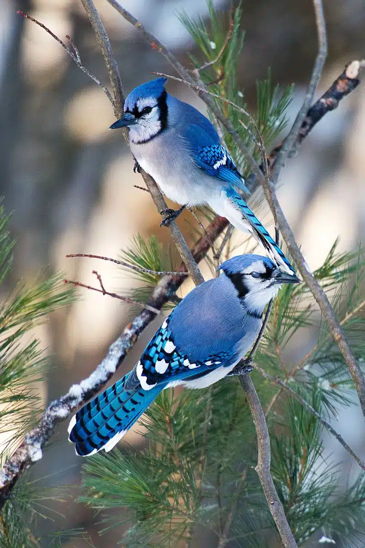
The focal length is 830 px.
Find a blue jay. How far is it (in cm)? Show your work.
Position in the image: (186, 348)
Edges: (76, 447), (277, 268)
Size in the image = sqrt((277 - 76)^2 + (447 - 268)^2) = 269 px
True size ≈ 25.0 cm
Distance = focal length * true size / size in the image = 830 * 25.0 / 269 = 77.1 cm
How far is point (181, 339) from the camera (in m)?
0.779
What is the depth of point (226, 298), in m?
0.782
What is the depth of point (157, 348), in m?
0.772
